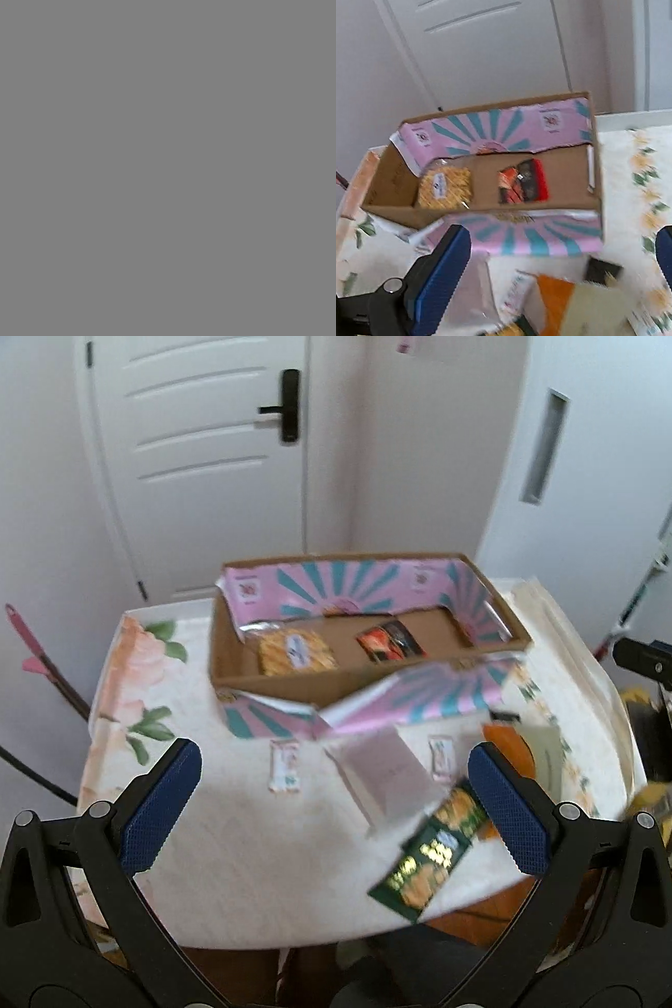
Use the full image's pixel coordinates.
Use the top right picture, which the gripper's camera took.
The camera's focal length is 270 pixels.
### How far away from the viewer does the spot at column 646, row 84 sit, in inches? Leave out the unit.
13.9

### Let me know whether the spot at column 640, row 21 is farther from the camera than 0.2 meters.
yes

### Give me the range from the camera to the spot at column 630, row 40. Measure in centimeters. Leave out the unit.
33.6

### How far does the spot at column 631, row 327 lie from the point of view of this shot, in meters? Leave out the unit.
0.224

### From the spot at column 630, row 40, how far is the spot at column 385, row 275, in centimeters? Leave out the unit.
52.0

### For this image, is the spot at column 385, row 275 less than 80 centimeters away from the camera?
yes

